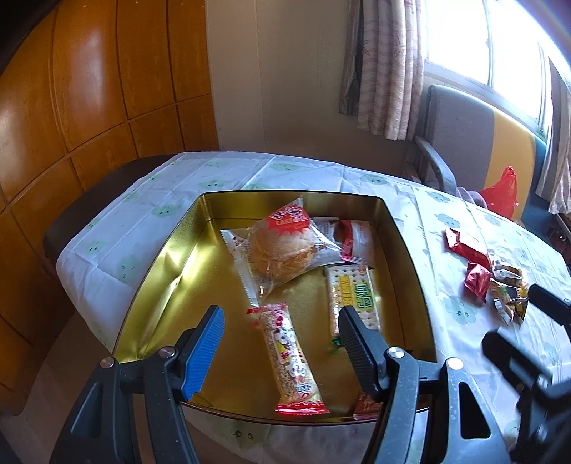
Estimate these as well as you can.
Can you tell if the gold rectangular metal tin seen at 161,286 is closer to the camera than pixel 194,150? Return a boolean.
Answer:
true
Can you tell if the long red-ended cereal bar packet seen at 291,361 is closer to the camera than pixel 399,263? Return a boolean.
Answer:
true
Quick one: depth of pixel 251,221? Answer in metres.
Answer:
0.339 metres
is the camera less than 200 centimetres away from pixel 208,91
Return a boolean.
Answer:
true
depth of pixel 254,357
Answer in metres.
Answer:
0.191 metres
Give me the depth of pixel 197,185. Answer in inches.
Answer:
17.8 inches
